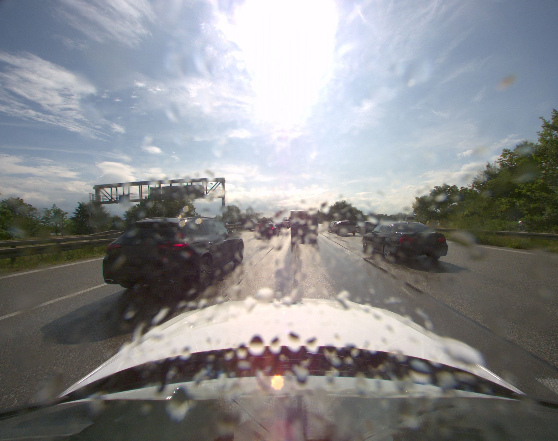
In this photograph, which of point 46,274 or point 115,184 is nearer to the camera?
point 46,274

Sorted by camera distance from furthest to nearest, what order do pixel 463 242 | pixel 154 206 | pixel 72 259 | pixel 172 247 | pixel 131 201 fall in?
pixel 154 206
pixel 131 201
pixel 463 242
pixel 72 259
pixel 172 247

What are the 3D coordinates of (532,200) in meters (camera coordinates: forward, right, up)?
(14.76, 17.66, 1.32)

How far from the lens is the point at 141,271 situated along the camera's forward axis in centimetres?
370

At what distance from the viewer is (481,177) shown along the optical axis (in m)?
18.8

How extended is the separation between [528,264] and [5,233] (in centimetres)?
4512

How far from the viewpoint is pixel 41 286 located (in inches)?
198

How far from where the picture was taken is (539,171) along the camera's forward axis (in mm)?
15428

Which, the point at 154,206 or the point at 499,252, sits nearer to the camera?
the point at 499,252

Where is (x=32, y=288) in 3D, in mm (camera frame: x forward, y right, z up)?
(5015, -6021, -1627)

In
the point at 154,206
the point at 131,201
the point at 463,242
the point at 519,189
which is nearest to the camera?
the point at 463,242

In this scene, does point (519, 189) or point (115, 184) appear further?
point (115, 184)

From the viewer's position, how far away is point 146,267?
3665mm

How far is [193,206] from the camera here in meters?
60.0

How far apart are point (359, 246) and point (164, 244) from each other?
10665 millimetres

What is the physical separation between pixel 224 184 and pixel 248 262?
25353 mm

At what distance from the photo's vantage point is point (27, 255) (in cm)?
738

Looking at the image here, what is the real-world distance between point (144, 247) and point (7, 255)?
24.4ft

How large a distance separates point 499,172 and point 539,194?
6.29 meters

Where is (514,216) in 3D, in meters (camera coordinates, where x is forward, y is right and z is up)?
(15.59, 17.29, 0.23)

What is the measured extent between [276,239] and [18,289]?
14.1 m

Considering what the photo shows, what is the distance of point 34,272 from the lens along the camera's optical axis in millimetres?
6663

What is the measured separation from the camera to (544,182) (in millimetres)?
13267
